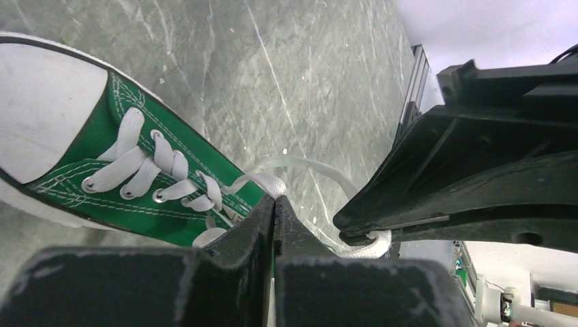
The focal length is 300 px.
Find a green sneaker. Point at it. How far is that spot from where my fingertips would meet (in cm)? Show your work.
Where the fingertips would meet: pixel (276, 200), depth ~ 14.9 cm
Green sneaker: pixel (109, 166), depth ~ 14.6 cm
Forward = object depth - fingertip depth = 14.6 - 14.9 = -0.3 cm
Right of the fingertips ~ -8.3 cm
Down from the fingertips ~ -1.7 cm
Total distance = sqrt(forward**2 + right**2 + down**2) = sqrt((-0.3)**2 + (-8.3)**2 + (-1.7)**2) = 8.5 cm
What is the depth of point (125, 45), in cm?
20.3
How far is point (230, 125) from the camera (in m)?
0.268
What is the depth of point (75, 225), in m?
0.162
